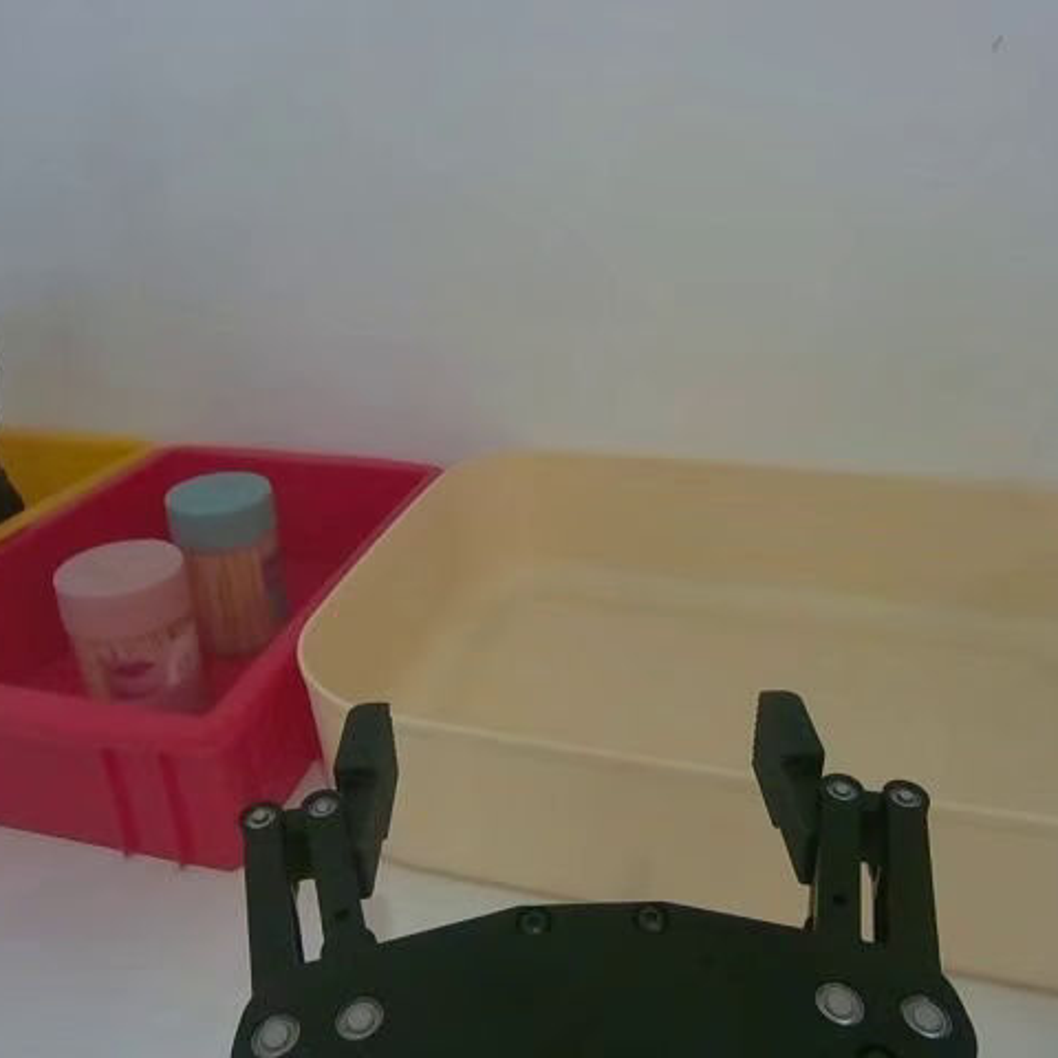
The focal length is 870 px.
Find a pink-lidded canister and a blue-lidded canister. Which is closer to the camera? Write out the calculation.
Pink-lidded canister: pixel (124, 594), depth ≈ 33.4 cm
Blue-lidded canister: pixel (221, 516), depth ≈ 40.1 cm
Comparison: 33.4 < 40.1
Closer to the camera: pink-lidded canister
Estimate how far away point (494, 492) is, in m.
0.485
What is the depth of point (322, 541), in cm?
51.2
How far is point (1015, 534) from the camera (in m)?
0.445
